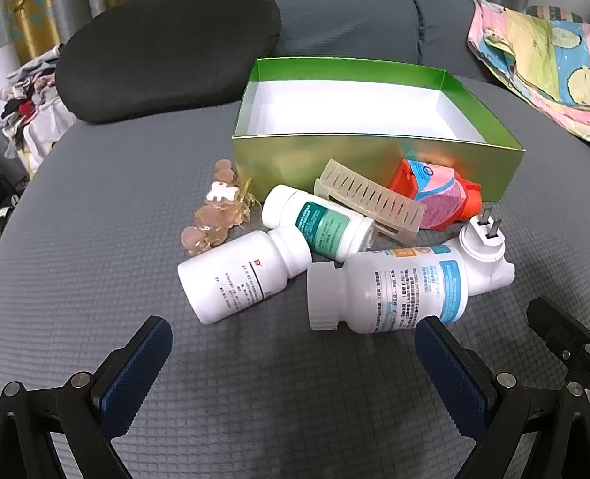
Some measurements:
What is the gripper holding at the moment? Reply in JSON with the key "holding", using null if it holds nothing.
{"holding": null}
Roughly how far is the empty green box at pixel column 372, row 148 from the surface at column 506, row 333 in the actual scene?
Roughly 7.0 inches.
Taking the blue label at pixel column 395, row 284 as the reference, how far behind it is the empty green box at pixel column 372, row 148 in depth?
Roughly 2.3 inches.
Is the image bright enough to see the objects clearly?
Yes, the scene is evenly lit and the objects are clear.
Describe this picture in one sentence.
Several white bottles, a beige comb, a white plug adapter and a few other small items lie on a grey padded surface in front of an open green box, with black gripper fingers in the foreground.
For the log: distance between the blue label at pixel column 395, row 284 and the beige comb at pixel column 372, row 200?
Roughly 2.9 inches.
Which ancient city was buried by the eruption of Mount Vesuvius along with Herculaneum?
Pompeii was buried by the eruption in AD 79.
